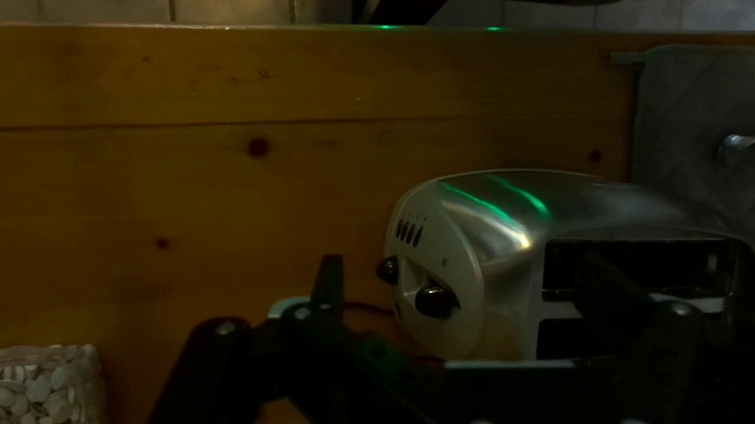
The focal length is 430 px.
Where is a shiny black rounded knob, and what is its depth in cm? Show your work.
Pixel: (436, 301)
Edges: (416, 293), (452, 309)
Size in the image = √((452 − 416)² + (309 − 293)²) = 39 px
Actual size ≈ 2.5 cm
Distance from the camera = focal length × actual size ÷ size in the image = 430 × 2.5 ÷ 39 = 27.6 cm
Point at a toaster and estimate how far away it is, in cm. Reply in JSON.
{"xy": [491, 233], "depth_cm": 27.3}
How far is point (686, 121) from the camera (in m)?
0.459
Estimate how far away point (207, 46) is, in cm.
37.1
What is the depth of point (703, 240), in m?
0.286
